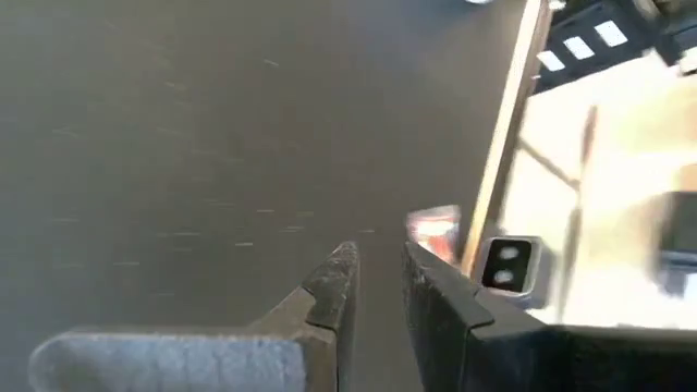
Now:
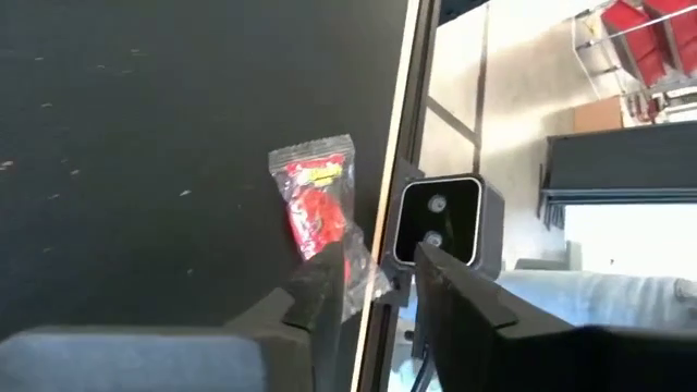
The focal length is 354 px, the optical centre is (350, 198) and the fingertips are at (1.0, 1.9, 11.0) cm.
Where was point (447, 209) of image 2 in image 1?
[518, 258]
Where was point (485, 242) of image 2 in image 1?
[536, 280]
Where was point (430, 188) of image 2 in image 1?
[505, 243]
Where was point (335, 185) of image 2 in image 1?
[446, 236]
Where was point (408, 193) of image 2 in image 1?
[491, 244]
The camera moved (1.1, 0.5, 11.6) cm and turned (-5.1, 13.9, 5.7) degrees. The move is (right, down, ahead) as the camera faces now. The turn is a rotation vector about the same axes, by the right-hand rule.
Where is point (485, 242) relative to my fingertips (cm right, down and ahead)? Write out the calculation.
In image 1: (536, 280)
Lens distortion: too large to triangulate
Estimated depth ≈ 15.1 cm
Right of the camera = (x - centre x) * depth / focal length = (485 - 350) * 15.1 / 354 = 5.8 cm
Down from the camera = (y - centre y) * depth / focal length = (242 - 198) * 15.1 / 354 = 1.9 cm
From the fingertips = (right, down, depth) - fingertips = (5.8, 1.9, 15.1) - (1.0, 1.9, 11.0) = (4.8, 0.0, 4.1) cm
Is that point where the fingertips would close? no
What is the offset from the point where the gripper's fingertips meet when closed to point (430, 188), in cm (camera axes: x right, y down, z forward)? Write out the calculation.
In image 1: (505, 243)
Lens distortion: small, but the point shifts too little to triangulate reliably
Estimated depth ≈ 17.3 cm
Right of the camera = (x - centre x) * depth / focal length = (430 - 350) * 17.3 / 354 = 3.9 cm
Down from the camera = (y - centre y) * depth / focal length = (188 - 198) * 17.3 / 354 = -0.5 cm
From the fingertips = (right, down, depth) - fingertips = (3.9, -0.5, 17.3) - (1.0, 1.9, 11.0) = (2.9, -2.4, 6.3) cm
Is that point where the fingertips would close? no
